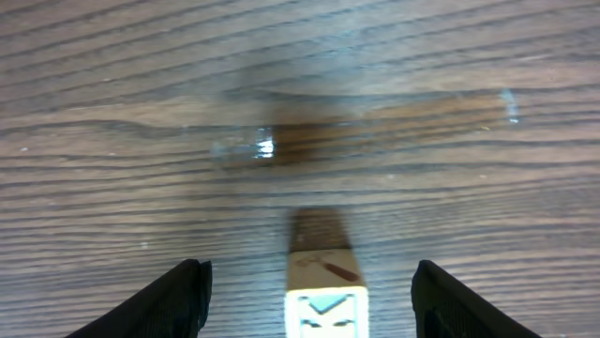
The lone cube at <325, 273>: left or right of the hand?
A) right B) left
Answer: A
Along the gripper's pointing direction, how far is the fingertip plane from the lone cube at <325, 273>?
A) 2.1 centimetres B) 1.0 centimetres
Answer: A
